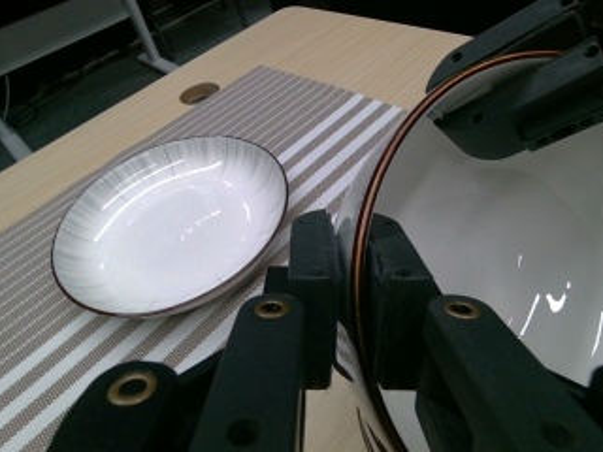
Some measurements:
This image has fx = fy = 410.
**Which lies at the greater depth: pixel (479, 349) or pixel (98, 198)?**
pixel (98, 198)

**How far away does pixel (372, 100) sit from the point where this was shot (inches)? Leave out the unit.**
16.6

**How far from the camera would you say pixel (146, 398) is (inches)? Leave out the unit.**
2.2

